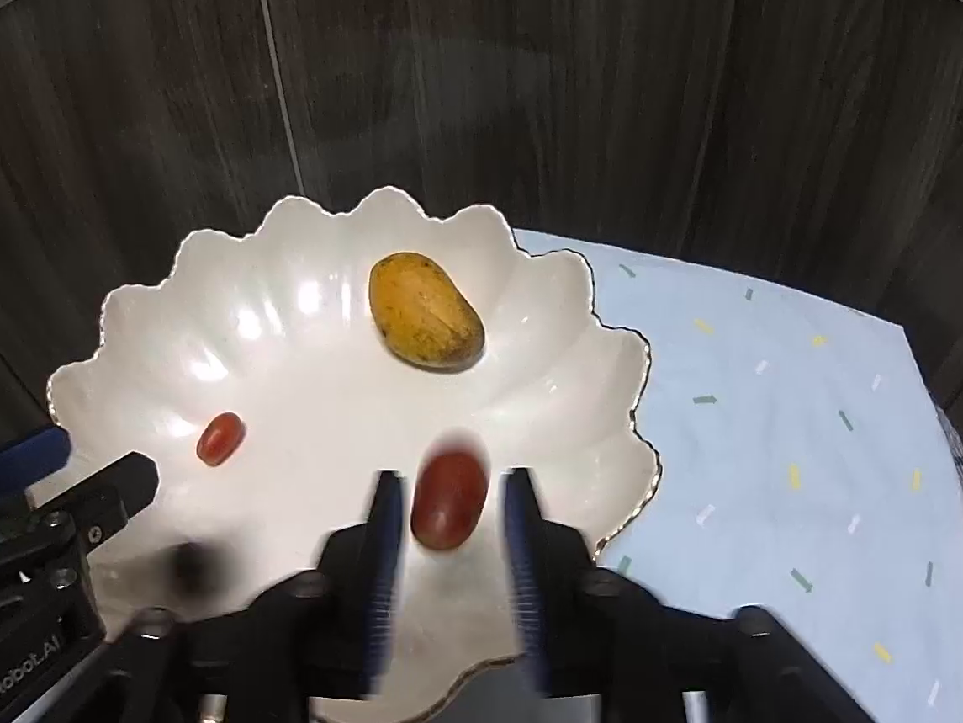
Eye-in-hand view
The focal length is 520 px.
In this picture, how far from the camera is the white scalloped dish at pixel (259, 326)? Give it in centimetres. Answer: Estimated at 30.0 cm.
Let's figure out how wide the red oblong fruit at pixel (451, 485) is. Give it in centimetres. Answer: I'd say 1.6 cm.
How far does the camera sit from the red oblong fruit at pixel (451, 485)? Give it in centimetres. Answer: The depth is 11.1 cm.
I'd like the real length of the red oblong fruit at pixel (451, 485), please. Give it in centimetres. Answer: Around 2.4 cm long.
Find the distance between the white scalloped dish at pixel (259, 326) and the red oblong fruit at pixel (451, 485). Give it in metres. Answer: Close to 0.226 m.
